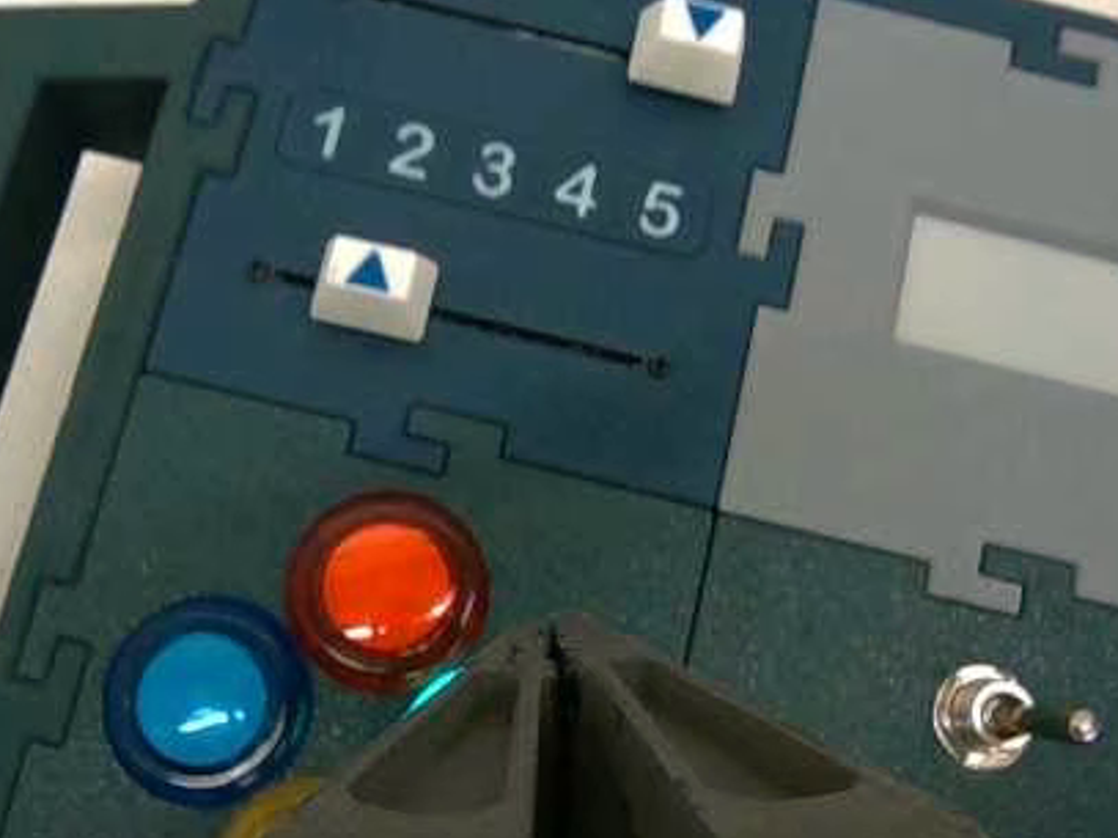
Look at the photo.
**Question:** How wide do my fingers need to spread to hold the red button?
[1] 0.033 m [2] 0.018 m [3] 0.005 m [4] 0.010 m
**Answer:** [1] 0.033 m

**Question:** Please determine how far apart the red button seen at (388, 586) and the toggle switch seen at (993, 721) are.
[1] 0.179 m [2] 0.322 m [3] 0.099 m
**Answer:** [3] 0.099 m

